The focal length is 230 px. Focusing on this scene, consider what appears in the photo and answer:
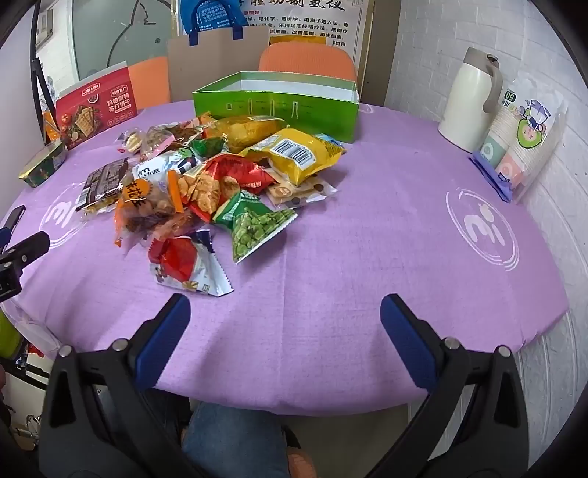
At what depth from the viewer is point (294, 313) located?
15.5cm

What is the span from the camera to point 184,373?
121 millimetres

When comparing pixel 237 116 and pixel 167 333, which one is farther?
pixel 237 116

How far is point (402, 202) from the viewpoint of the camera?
241 mm

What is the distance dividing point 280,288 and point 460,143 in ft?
1.737

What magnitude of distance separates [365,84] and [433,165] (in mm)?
908

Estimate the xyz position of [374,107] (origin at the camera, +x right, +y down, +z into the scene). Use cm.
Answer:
(23.4, -31.8, 48.5)

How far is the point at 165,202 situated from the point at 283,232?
0.365ft

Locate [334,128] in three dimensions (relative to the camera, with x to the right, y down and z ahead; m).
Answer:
(0.079, -0.158, 0.317)

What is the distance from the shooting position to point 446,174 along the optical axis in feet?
0.972

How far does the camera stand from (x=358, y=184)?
0.846 feet

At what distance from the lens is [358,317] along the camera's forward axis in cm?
15.3

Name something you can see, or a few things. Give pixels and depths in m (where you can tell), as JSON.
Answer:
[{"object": "cream thermos", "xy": [472, 99]}, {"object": "green-pea packet", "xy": [254, 220], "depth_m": 0.170}, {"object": "red-white packet", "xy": [187, 265], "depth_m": 0.147}]

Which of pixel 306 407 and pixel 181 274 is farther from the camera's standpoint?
pixel 181 274

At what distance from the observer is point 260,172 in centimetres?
21.5

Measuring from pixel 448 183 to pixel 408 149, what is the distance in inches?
3.94

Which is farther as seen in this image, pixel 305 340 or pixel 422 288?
pixel 422 288

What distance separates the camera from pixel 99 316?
5.39 inches
